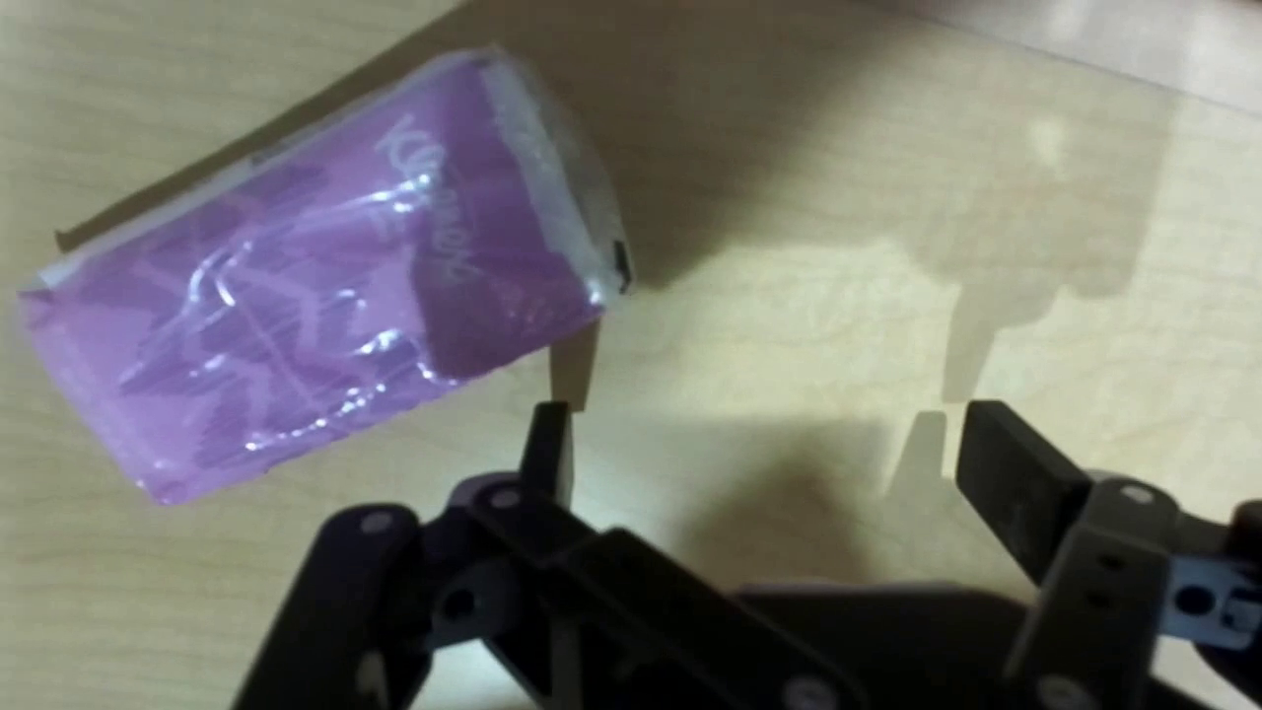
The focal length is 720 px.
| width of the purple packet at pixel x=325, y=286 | 0.059 metres |
